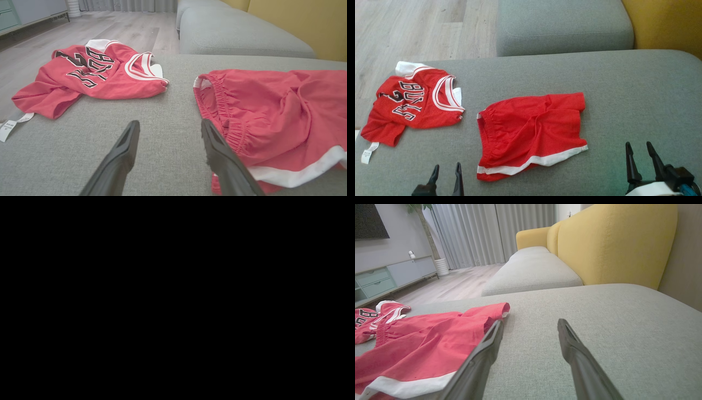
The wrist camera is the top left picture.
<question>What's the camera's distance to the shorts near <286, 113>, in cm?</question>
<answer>I'd say 18.7 cm.</answer>
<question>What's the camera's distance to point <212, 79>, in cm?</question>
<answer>I'd say 24.6 cm.</answer>
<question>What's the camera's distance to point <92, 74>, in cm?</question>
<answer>I'd say 33.1 cm.</answer>
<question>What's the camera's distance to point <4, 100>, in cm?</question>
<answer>I'd say 89.2 cm.</answer>
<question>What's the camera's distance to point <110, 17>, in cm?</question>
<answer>I'd say 296.0 cm.</answer>
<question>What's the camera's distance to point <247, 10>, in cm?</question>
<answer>I'd say 158.7 cm.</answer>
